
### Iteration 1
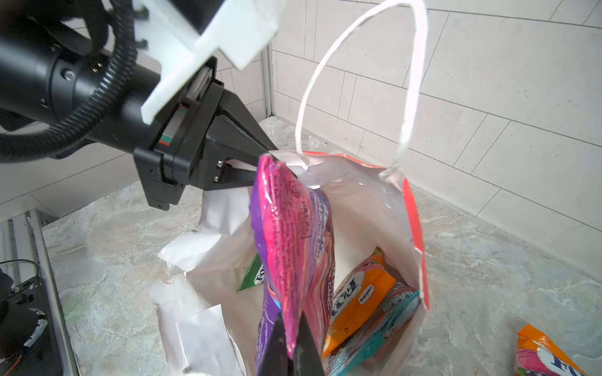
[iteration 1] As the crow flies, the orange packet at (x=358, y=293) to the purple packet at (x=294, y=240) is 185 mm.

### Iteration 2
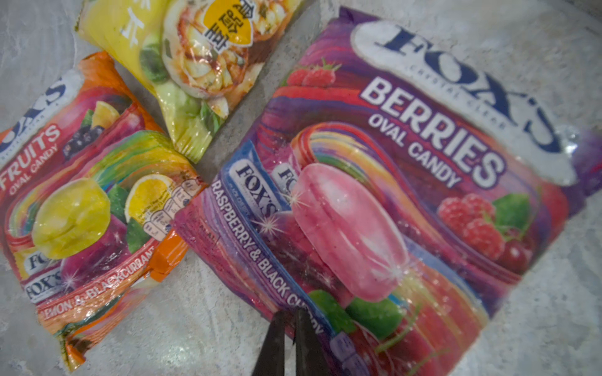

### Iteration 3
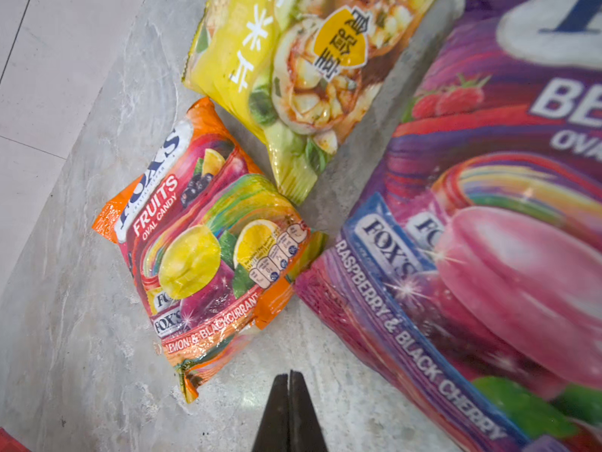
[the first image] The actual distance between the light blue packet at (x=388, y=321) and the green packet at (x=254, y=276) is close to 160 mm.
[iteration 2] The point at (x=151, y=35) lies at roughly 104 mm from the camera.
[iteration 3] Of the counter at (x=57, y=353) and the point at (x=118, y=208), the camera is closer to the point at (x=118, y=208).
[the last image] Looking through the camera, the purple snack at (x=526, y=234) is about 72 mm away.
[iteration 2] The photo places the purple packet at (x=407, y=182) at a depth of 74 mm.
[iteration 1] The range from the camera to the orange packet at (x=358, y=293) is 226 mm.
